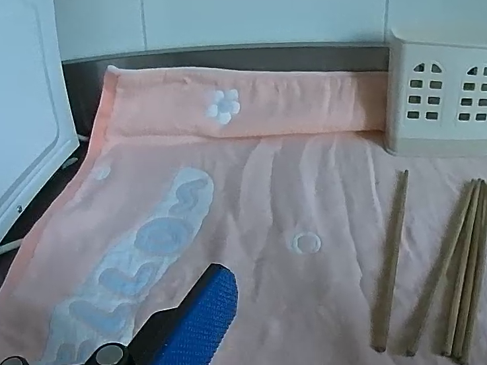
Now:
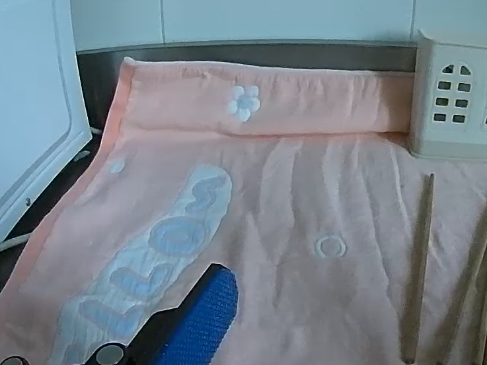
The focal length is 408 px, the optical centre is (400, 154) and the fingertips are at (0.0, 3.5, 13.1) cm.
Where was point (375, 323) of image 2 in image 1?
[348, 314]
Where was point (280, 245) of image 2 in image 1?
[259, 243]
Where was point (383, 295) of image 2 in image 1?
[356, 287]
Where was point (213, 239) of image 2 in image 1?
[195, 239]
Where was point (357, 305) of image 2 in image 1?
[331, 298]
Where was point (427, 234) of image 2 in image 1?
[400, 228]
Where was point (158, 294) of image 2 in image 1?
[144, 292]
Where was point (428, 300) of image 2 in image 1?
[399, 291]
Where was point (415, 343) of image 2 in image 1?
[386, 332]
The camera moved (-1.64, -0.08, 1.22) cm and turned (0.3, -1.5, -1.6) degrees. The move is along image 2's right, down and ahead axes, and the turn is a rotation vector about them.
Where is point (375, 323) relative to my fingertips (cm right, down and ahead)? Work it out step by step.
Match in image 1: (348, 314)
Lens distortion: too large to triangulate
Estimated depth ≈ 26.6 cm
Right of the camera ≈ -1.7 cm
Down from the camera ≈ 11.7 cm
Offset = (right, down, depth) - fingertips = (-1.7, 11.7, 26.6) - (0.0, 3.5, 13.1) = (-1.7, 8.2, 13.5) cm
If I closed now, would that point be between the fingertips? no
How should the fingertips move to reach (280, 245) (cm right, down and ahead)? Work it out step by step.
Match in image 1: (259, 243)
Lens distortion: too large to triangulate
Estimated depth ≈ 32.4 cm
Right of the camera ≈ -10.0 cm
Down from the camera ≈ 7.6 cm
Offset = (right, down, depth) - fingertips = (-10.0, 7.6, 32.4) - (0.0, 3.5, 13.1) = (-10.0, 4.1, 19.3) cm
If I closed now, would that point be between the fingertips? no
